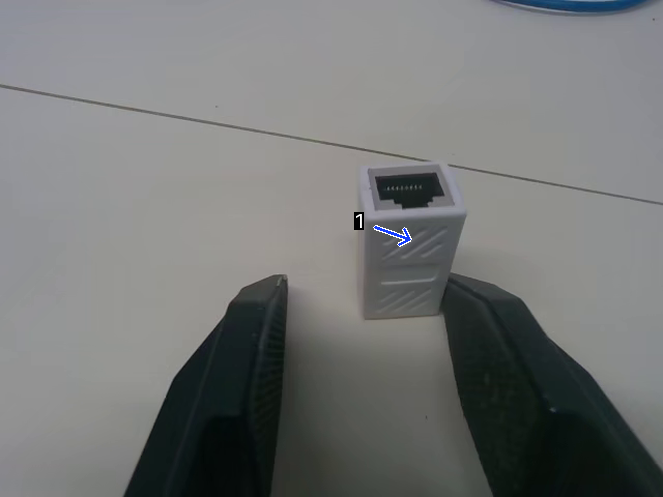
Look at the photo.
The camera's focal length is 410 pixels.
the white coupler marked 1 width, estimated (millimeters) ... 21
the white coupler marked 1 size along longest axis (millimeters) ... 36
